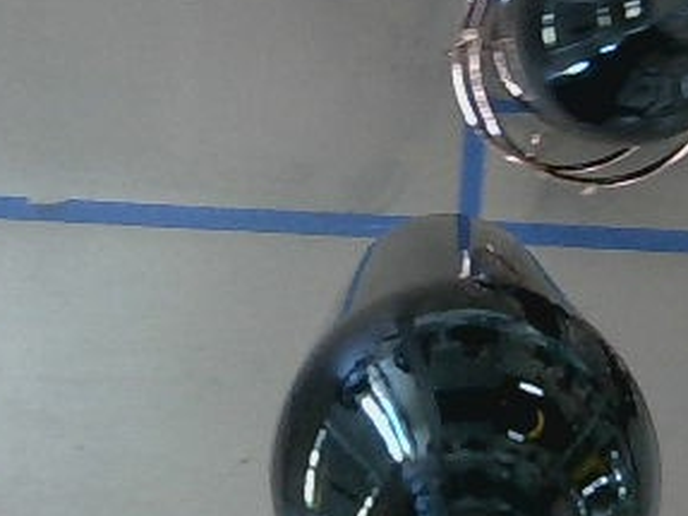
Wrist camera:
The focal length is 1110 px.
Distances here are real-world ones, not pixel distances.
As the crow flies, the spot at x=58, y=231 to the spot at x=118, y=94 is 65 mm.
Along the optical axis, the spot at x=58, y=231 is offset behind the spot at x=590, y=90 by 181 mm.
The camera sees the spot at x=667, y=351 at a depth of 488 mm.
When the spot at x=197, y=126 and the spot at x=564, y=75 are compared by camera distance, the farther is the spot at x=197, y=126.
Of the two, the spot at x=291, y=435 and the spot at x=118, y=94, the one nearest the camera is the spot at x=291, y=435.
The straight-line distance between the spot at x=667, y=351 and the spot at x=564, y=75 is 219 mm.
The 3D distance between the spot at x=197, y=126 and the spot at x=291, y=435 comes to 291 mm.
